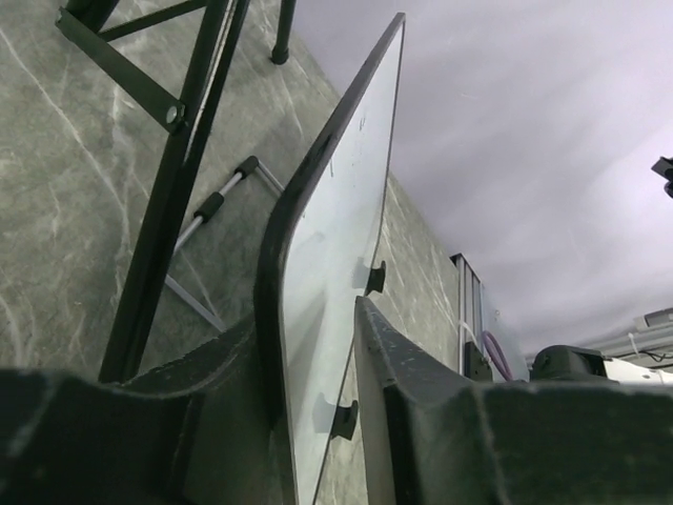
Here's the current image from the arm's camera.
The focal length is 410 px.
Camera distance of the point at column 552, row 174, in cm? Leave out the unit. 60.9
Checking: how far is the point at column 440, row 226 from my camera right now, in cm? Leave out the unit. 69.9
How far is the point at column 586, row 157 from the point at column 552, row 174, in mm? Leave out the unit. 48
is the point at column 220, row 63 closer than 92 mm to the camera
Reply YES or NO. NO
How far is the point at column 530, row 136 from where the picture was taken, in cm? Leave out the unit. 58.3
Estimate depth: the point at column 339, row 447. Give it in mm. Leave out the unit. 302
